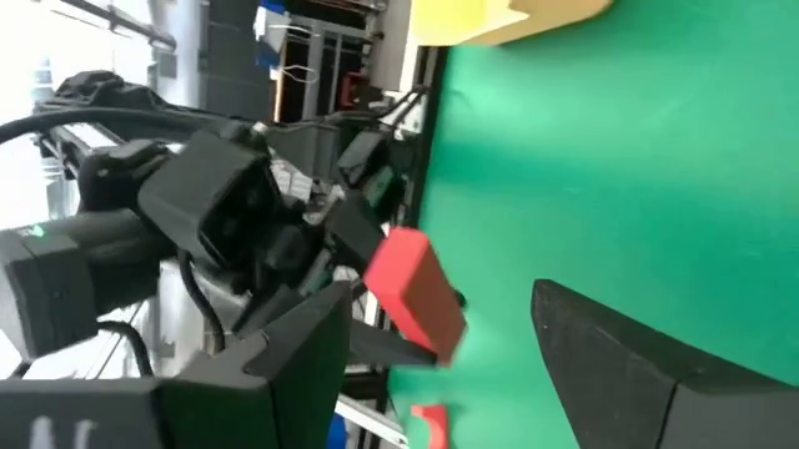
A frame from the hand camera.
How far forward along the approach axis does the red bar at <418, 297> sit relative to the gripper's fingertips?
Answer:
3.0 centimeters.
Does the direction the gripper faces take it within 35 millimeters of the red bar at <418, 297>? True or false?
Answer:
True
